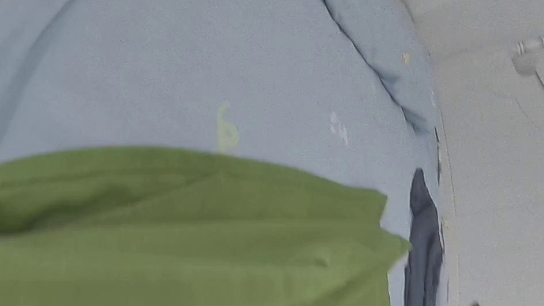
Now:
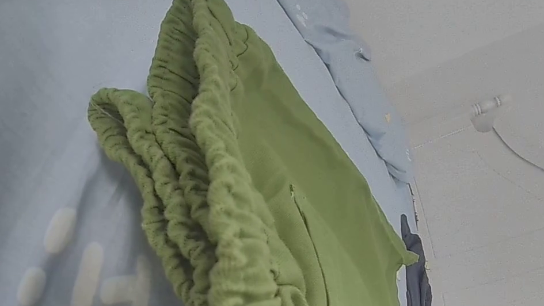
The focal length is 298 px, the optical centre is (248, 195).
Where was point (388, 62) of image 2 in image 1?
out of view
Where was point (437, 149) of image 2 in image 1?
[471, 89]
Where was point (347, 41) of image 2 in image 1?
out of view
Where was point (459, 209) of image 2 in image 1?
[488, 161]
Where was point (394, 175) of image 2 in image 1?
[413, 122]
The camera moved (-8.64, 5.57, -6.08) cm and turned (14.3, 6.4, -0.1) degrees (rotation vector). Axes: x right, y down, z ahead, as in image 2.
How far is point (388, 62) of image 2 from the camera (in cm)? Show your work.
Match in image 1: out of view, so can't triangulate
Depth by eye ≈ 155.4 cm
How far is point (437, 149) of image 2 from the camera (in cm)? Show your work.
Match in image 1: (471, 89)
Lens distortion: too large to triangulate
Depth by eye ≈ 116.6 cm
